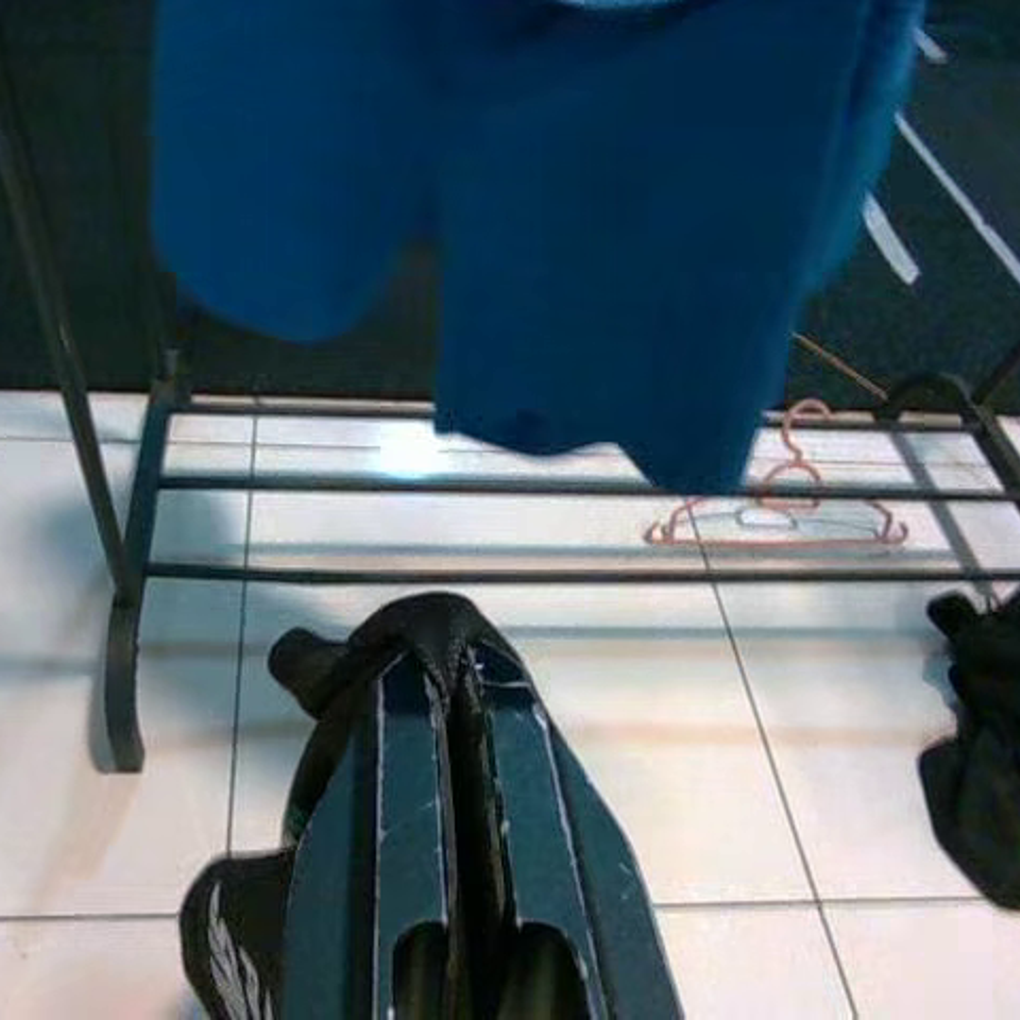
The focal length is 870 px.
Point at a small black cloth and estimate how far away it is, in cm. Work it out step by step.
Position in the image: (991, 780)
Opposite edges: (990, 613), (990, 897)
Span in pixels = 897 − 613 = 284 px
Actual span ≈ 29.1 cm
Depth = focal length × actual span ÷ span in pixels = 870 × 29.1 ÷ 284 = 89.1 cm
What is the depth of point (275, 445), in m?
1.093
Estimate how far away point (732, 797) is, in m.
0.894
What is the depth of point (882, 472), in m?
1.191
